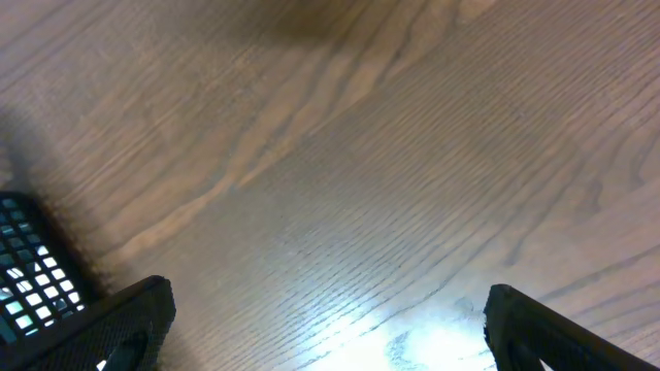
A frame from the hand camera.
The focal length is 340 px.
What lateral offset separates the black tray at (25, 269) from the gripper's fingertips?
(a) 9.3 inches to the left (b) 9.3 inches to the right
(a)
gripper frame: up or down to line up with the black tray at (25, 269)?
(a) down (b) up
(a)
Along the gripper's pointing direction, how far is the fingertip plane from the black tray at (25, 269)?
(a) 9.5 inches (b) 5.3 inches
(b)
